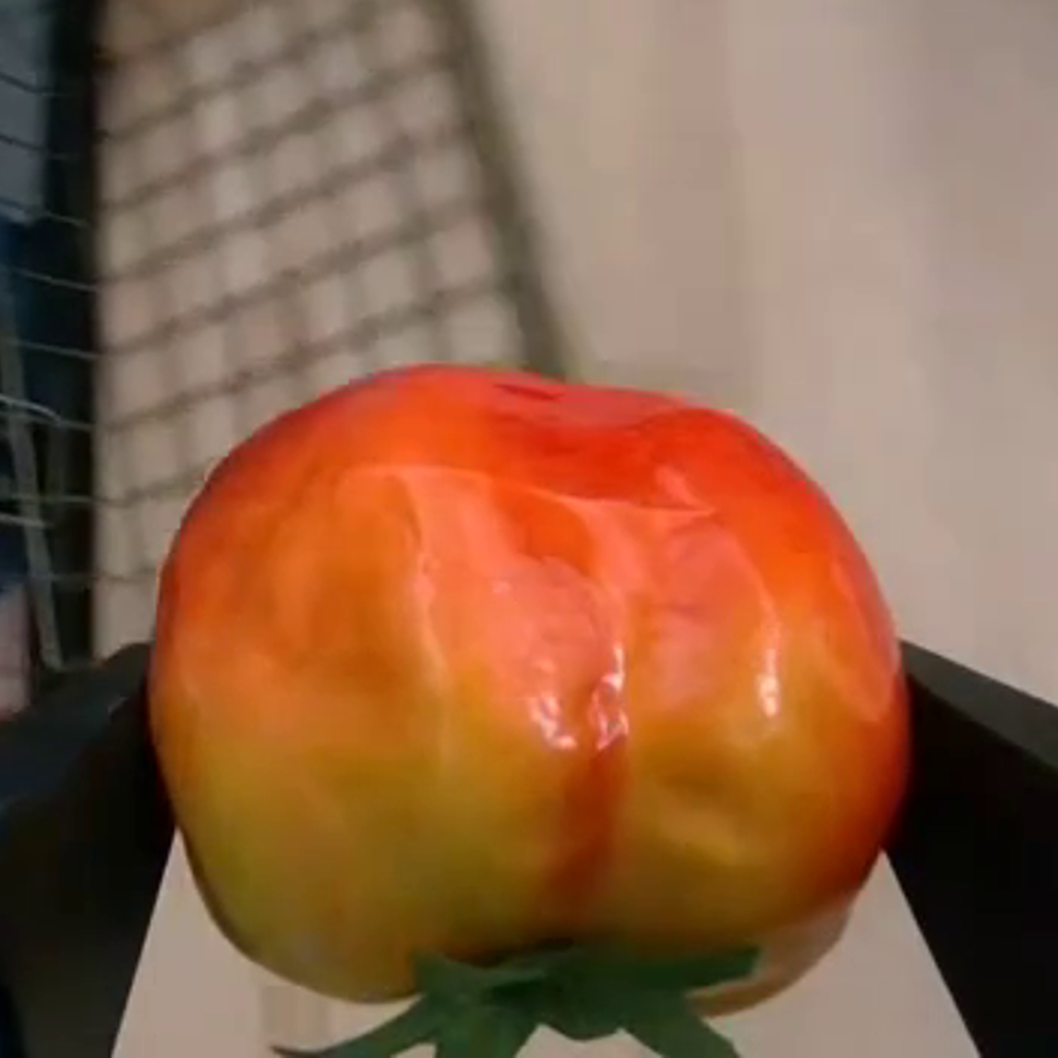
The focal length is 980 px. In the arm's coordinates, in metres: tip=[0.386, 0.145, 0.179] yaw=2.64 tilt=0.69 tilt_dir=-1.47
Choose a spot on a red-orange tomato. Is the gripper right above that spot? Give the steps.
Red-orange tomato: at (530, 683)
Going straight down, the gripper lands at: (537, 684)
Gap right in the picture: about 0.012 m
Gap up in the picture: about 0.000 m
Picture right, in the arm's axes = (cos(yaw), sin(yaw)) = (cos(2.64), sin(2.64)) = (-0.877, 0.481)
Picture up, in the arm's axes = (-sin(yaw), cos(yaw)) = (-0.481, -0.877)
Move = gap right * picture right + gap up * picture up = 0.012 * (-0.877, 0.481) + 0.000 * (-0.481, -0.877) = (-0.011, 0.006) m
Target = tip + move = (0.386, 0.145) + (-0.011, 0.006) = (0.375, 0.151) m
Length of the move = sqrt((-0.011)^2 + 0.006^2) = 0.013 m
Lined up (within 0.02 m)? 0.013 < 0.02, so yes
